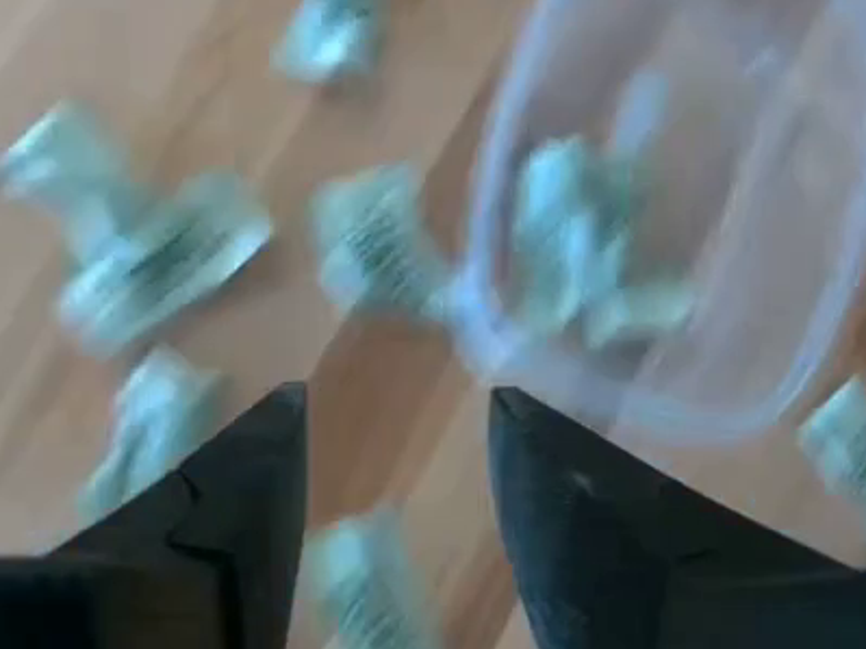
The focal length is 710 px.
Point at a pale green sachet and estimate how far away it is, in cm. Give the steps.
Location: (361, 576)
Edge pixels: (331, 627), (422, 593)
Span in the image = sqrt((422 - 331)**2 + (627 - 593)**2) = 97 px
Real span ~ 2.9 cm
Distance from the camera = focal length * real span / span in the image = 710 * 2.9 / 97 = 21.2 cm
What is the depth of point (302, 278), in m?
0.22
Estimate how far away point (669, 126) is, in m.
0.23
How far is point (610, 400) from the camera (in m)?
0.22
